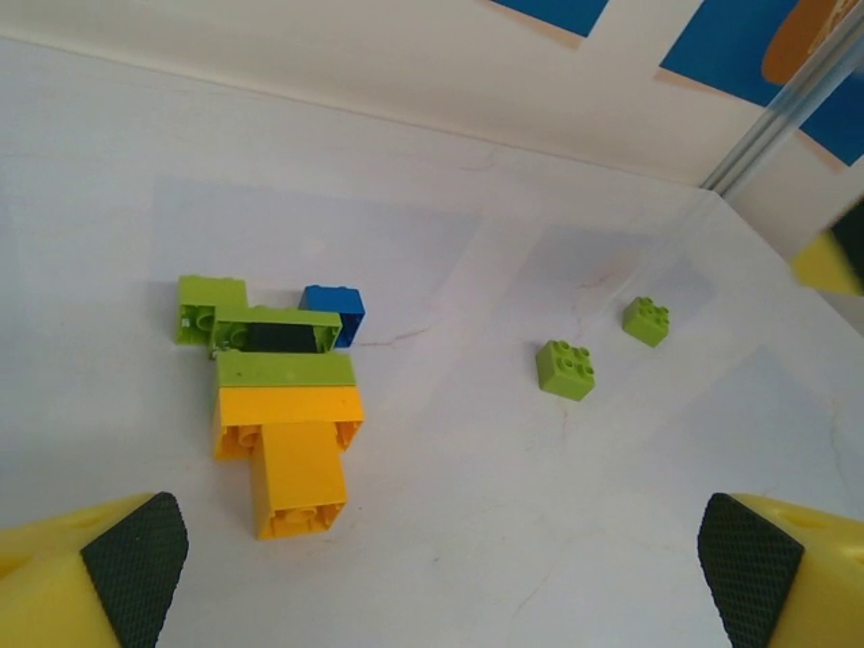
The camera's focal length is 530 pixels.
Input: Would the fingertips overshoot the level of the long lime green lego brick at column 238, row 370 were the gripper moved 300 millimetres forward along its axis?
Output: Yes
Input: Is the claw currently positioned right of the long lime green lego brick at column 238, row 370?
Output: Yes
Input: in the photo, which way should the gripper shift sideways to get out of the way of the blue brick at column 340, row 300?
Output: Right
